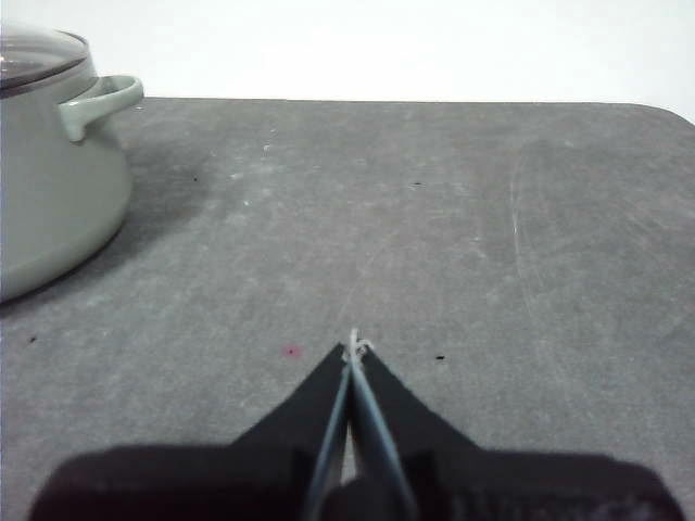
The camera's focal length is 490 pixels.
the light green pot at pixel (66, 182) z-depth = 12.4 inches
